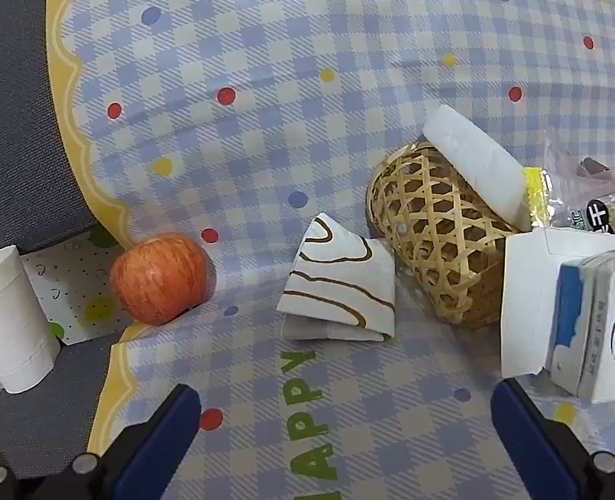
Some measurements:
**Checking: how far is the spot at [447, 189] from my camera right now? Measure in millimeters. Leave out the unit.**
227

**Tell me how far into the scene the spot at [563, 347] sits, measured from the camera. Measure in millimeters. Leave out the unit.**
145

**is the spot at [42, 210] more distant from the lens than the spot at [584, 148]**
Nope

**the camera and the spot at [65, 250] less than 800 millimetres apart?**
Yep

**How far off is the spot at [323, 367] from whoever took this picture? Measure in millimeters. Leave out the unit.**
202

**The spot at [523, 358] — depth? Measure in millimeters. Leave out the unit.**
150

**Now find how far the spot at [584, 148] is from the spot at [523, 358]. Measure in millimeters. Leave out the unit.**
293

